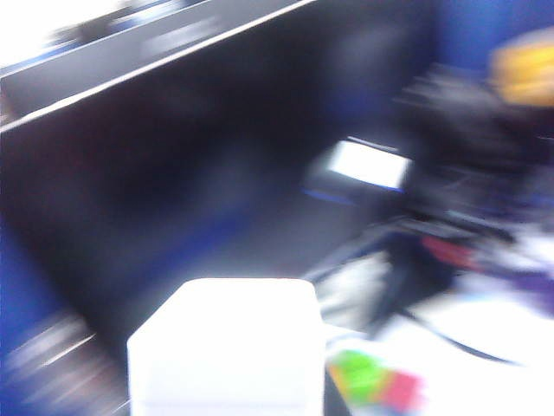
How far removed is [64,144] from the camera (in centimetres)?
35.8

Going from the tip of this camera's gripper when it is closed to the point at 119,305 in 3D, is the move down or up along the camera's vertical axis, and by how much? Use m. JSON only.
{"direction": "down", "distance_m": 0.071}

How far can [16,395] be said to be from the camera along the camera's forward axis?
1.746 ft

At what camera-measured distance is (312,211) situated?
55.1 cm

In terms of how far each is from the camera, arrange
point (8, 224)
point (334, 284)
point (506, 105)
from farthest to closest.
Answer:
1. point (334, 284)
2. point (8, 224)
3. point (506, 105)

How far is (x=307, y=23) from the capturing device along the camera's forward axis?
0.436 metres

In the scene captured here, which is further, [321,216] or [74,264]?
[321,216]

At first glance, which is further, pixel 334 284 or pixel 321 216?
pixel 334 284

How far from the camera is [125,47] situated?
0.614 meters

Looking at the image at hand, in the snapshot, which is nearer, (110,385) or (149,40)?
(110,385)

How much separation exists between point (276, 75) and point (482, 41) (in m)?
0.545

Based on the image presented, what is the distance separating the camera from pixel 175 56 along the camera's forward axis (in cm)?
37.9

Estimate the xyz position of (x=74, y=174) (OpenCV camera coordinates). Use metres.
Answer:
(-0.197, -0.032, 0.372)

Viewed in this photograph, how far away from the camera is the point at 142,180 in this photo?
1.335 ft

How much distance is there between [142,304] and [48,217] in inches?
5.82

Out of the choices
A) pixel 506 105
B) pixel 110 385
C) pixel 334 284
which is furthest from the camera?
pixel 334 284

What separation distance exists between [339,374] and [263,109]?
1.290 feet

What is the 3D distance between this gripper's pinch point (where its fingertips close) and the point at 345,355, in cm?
54.9

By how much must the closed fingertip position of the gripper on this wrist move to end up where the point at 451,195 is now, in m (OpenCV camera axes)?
(0.136, -0.048, 0.205)

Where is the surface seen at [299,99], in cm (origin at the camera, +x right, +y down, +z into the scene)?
(1.8, -13.1, 46.8)

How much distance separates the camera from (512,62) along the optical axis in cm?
74.6

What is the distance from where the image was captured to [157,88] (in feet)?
1.247

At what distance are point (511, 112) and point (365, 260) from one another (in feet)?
1.668

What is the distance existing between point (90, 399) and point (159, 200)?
0.284 meters

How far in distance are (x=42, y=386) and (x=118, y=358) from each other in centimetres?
13.0

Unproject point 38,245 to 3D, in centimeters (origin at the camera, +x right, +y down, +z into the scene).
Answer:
(-23.6, 3.5, 38.0)

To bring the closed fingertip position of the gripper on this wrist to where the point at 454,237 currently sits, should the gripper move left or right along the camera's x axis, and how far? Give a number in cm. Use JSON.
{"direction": "right", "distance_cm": 13.0}
